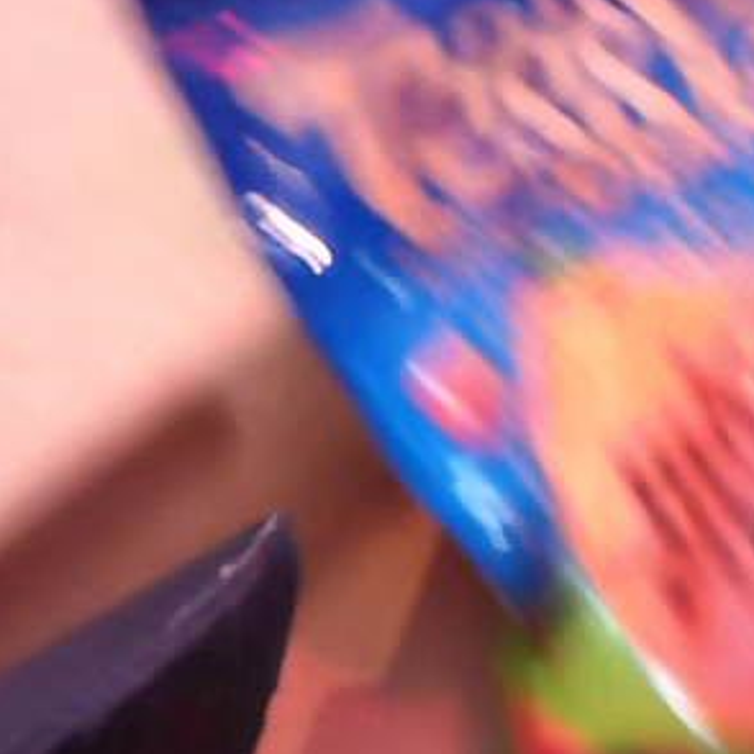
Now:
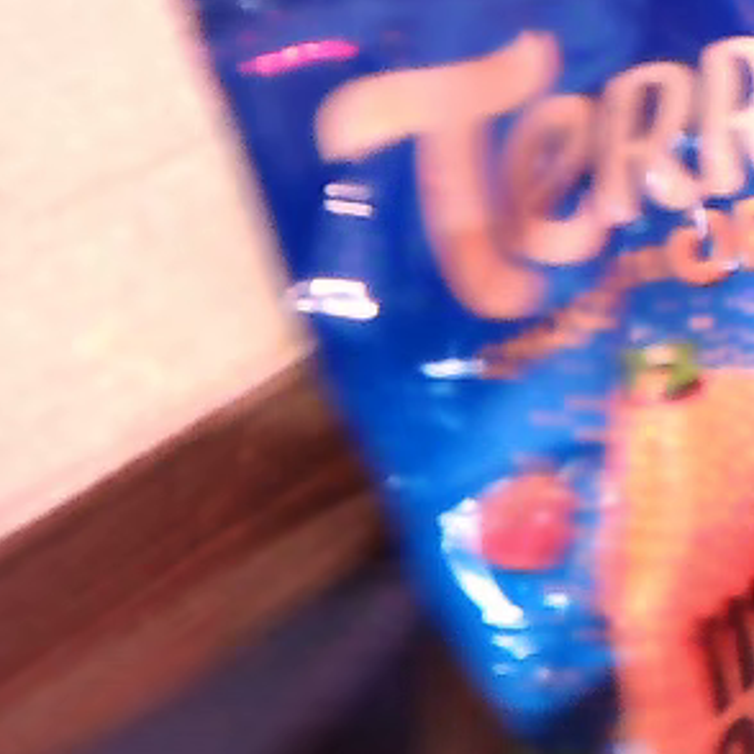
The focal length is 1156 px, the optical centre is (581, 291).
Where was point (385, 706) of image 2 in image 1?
on the gripper
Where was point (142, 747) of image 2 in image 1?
on the gripper
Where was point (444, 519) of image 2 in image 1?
moved
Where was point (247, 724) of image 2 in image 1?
on the gripper
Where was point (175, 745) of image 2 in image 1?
on the gripper
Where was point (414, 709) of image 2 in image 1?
on the gripper
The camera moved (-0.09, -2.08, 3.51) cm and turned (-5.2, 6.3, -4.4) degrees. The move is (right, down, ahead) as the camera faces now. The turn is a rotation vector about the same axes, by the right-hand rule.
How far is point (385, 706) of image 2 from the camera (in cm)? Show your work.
Same point in image 1: it moves with the camera, so can't triangulate
Depth by eye ≈ 10.8 cm
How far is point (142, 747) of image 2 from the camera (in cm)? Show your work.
Same point in image 1: it moves with the camera, so can't triangulate
Depth by eye ≈ 8.3 cm
